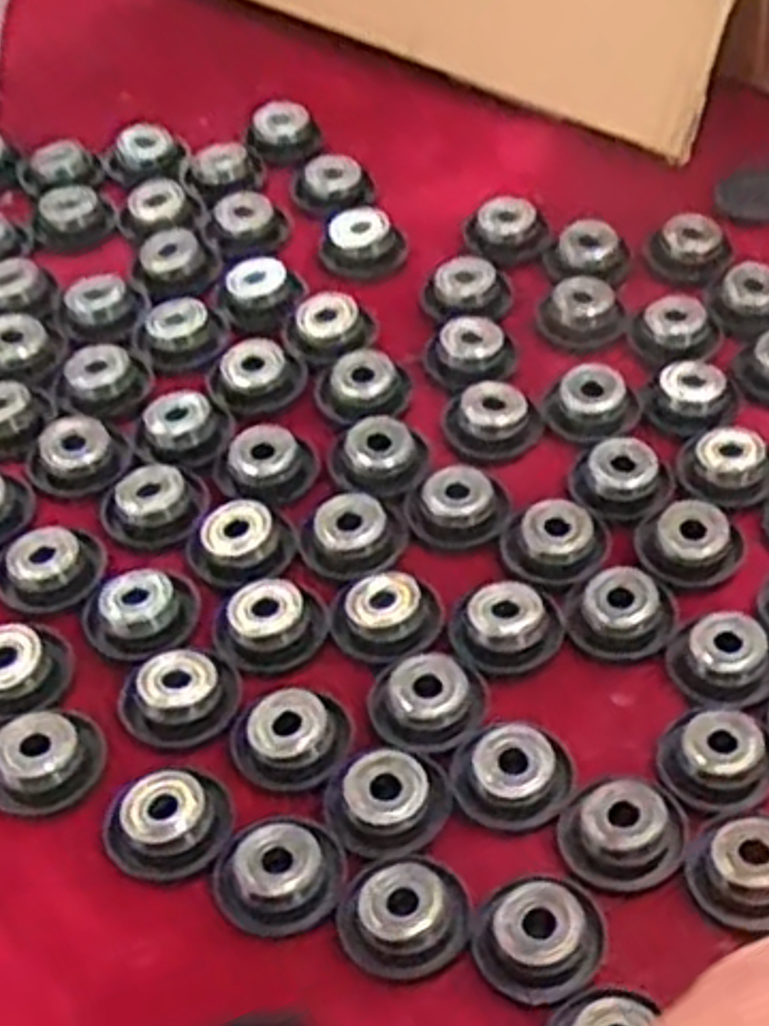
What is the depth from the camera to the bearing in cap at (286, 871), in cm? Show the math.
Opposite edges: (212, 878), (345, 878)
True span across the line of sight ≈ 3.4 cm
Apparent span = 345 − 212 = 133 px
Focal length ≈ 1280 px
Depth = focal length × true span ÷ apparent span = 1280 × 3.4 ÷ 133 = 32.7 cm
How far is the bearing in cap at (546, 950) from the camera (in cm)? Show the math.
Opposite edges: (472, 942), (606, 942)
True span across the line of sight ≈ 3.3 cm
Apparent span = 606 − 472 = 134 px
Depth = focal length × true span ÷ apparent span = 1280 × 3.3 ÷ 134 = 31.5 cm
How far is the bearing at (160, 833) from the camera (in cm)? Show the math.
Opposite edges: (104, 828), (232, 828)
True span across the line of sight ≈ 3.4 cm
Apparent span = 232 − 104 = 128 px
Depth = focal length × true span ÷ apparent span = 1280 × 3.4 ÷ 128 = 34.0 cm
